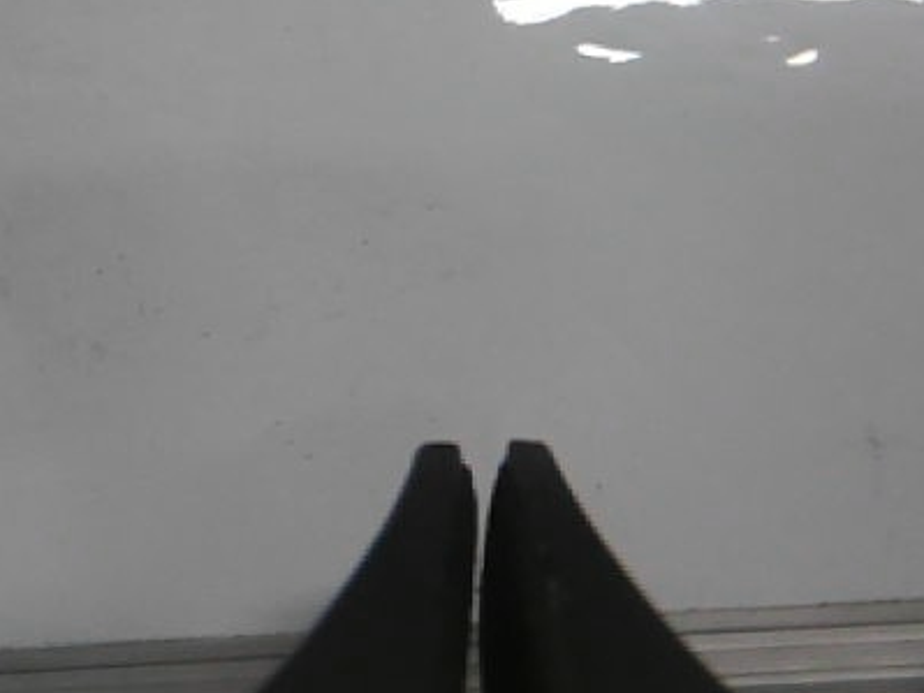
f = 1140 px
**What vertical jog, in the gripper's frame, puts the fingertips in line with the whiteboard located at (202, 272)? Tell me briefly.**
Target offset 0.1 cm up.

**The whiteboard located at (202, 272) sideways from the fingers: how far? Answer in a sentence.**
It's 4.1 cm to the left.

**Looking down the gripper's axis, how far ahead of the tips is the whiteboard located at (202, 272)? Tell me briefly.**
About 6.2 cm.

